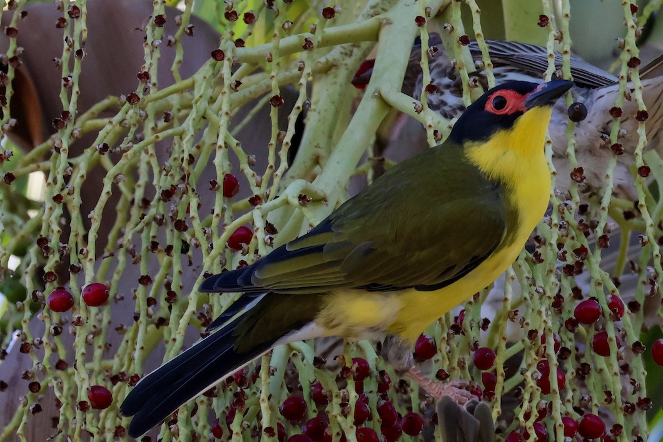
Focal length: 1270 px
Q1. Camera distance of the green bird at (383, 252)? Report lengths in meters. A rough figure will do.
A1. 0.61 m

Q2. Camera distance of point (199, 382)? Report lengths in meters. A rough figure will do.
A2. 0.55 m

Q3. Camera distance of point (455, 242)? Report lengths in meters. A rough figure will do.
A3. 0.60 m

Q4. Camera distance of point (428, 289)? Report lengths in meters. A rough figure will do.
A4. 0.61 m

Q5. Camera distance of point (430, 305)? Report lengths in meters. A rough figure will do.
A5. 0.61 m

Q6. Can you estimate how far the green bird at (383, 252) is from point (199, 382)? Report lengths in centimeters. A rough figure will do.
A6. 11 cm

